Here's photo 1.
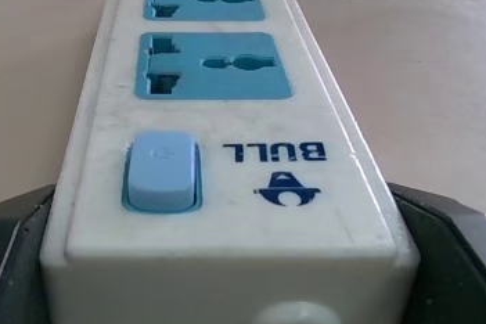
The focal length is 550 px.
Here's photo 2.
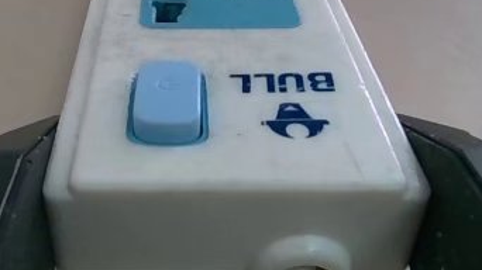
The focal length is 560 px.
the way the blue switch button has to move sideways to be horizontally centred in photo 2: right.
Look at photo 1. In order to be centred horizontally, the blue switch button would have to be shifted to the right.
